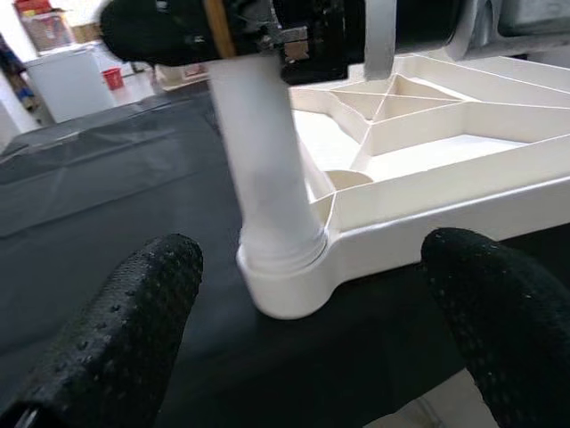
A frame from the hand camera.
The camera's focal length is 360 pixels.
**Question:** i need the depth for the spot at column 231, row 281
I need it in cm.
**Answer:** 25.1 centimetres.

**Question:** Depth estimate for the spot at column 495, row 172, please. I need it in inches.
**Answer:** 8.0 inches.

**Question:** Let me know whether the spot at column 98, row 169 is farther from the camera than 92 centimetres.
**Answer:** No.

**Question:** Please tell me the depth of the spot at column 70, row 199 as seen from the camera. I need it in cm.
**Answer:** 45.4 centimetres.

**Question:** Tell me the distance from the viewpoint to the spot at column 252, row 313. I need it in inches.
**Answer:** 8.8 inches.

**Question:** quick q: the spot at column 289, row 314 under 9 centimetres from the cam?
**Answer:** No.

